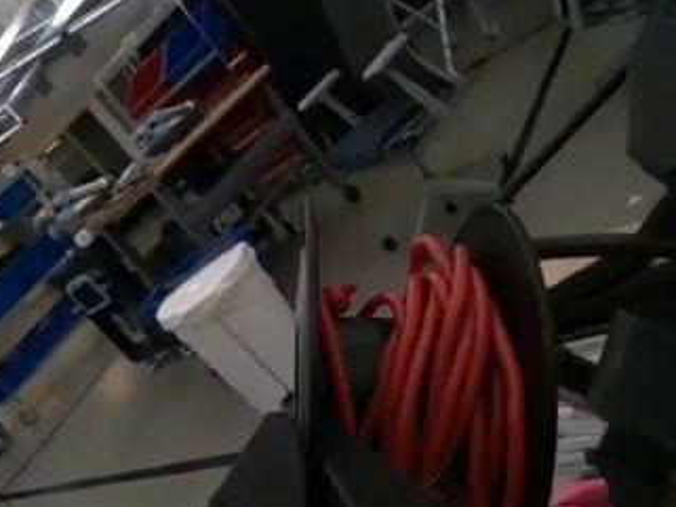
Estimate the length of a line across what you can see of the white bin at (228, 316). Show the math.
Actual span: about 39.2 cm
Opposite edges: (211, 367), (277, 293)
Apparent span = sqrt((277 - 211)^2 + (367 - 293)^2) = 99 px
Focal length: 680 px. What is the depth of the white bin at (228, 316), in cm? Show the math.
Depth = focal length * actual span / apparent span = 680 * 39.2 / 99 = 269.3 cm
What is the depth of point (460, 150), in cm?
350.2
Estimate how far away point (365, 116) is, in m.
3.16
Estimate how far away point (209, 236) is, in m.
3.57
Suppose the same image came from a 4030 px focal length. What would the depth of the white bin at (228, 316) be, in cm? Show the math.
Depth = focal length * actual span / apparent span = 4030 * 39.2 / 99 = 1595.7 cm
